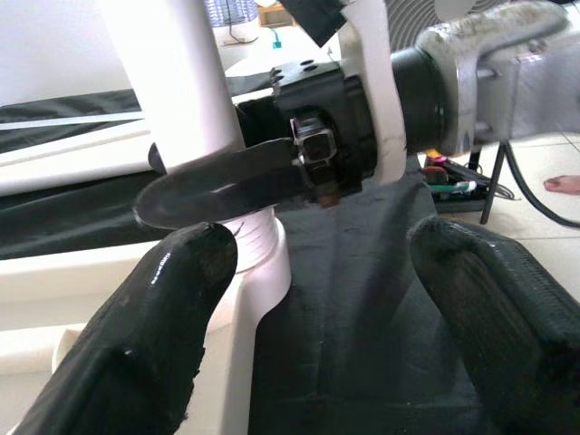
Can you see whether pixel (x=478, y=259) or pixel (x=391, y=68) is farther from the camera? Use a full sentence.
Of pixel (x=478, y=259) and pixel (x=391, y=68), the one farther from the camera is pixel (x=391, y=68).

Range to pixel (x=458, y=127)? Use a full sentence.
Pixel (x=458, y=127) has a depth from the camera of 14.4 cm.

Of pixel (x=423, y=237) and pixel (x=546, y=283), which one is farther from the camera? Use a full sentence.
Of pixel (x=546, y=283) and pixel (x=423, y=237), the one with the larger depth is pixel (x=423, y=237).

